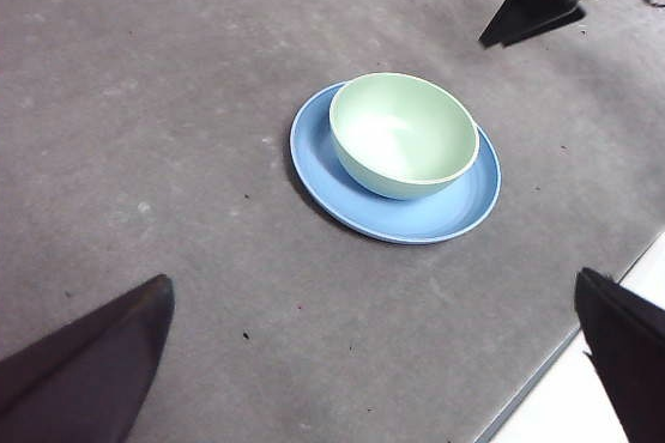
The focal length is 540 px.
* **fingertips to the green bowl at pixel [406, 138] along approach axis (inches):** 16
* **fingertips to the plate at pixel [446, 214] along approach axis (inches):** 13
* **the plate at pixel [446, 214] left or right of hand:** right
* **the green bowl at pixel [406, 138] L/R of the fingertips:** right
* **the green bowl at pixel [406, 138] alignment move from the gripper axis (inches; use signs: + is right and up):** (1, -4)
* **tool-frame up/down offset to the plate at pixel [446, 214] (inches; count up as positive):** -6
